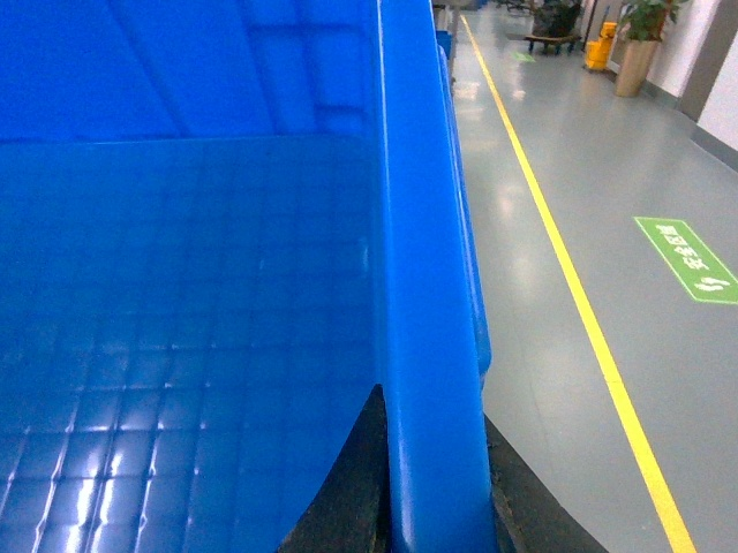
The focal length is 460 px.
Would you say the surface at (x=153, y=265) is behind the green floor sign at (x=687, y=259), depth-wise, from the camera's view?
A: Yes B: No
B
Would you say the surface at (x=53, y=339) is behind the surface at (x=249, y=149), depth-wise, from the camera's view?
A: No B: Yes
A
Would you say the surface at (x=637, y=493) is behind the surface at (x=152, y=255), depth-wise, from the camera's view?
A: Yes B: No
A
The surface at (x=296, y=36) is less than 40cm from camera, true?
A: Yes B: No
A
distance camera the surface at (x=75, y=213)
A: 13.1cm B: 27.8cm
B
